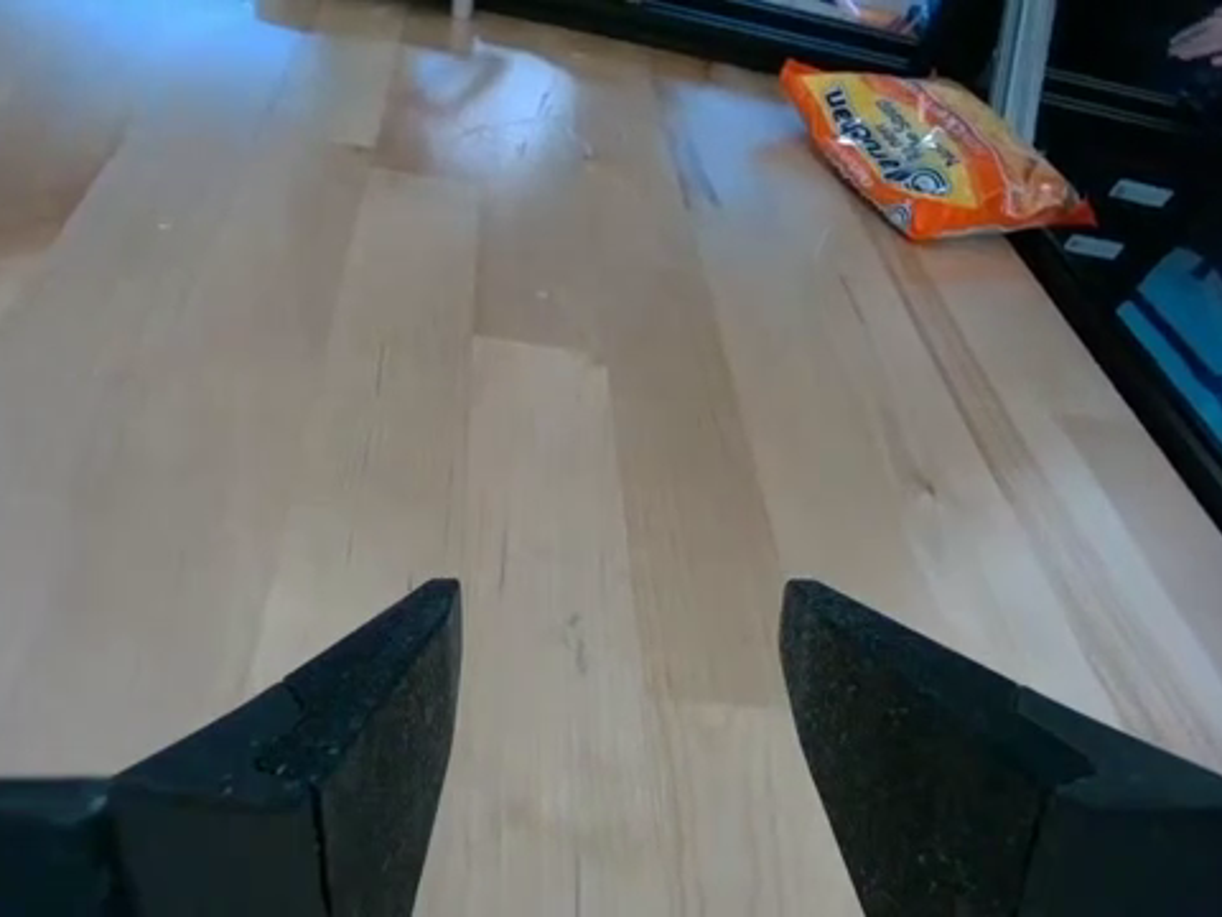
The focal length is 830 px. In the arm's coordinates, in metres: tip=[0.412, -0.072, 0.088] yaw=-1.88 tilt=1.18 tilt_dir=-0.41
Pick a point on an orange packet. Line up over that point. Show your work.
Orange packet: pixel (910, 138)
Spot straight below the gripper: (490, 872)
Offset right in the image ≈ 0.200 m
Offset up in the image ≈ 0.369 m
Image right, in the arm's axes = (cos(yaw), sin(yaw)) = (cos(-1.88), sin(-1.88)) = (-0.304, -0.953)
Image up, in the arm's axes = (-sin(yaw), cos(yaw)) = (0.953, -0.304)
Move = offset right × image right + offset up × image up = 0.200 × (-0.304, -0.953) + 0.369 × (0.953, -0.304) = (0.291, -0.303) m
Goal = tip + move = (0.412, -0.072) + (0.291, -0.303) = (0.703, -0.375) m
Distance to move = √(0.291² + (-0.303)²) = 0.420 m
Lined up already (within 0.02 m)? 0.420 ≥ 0.02, so no
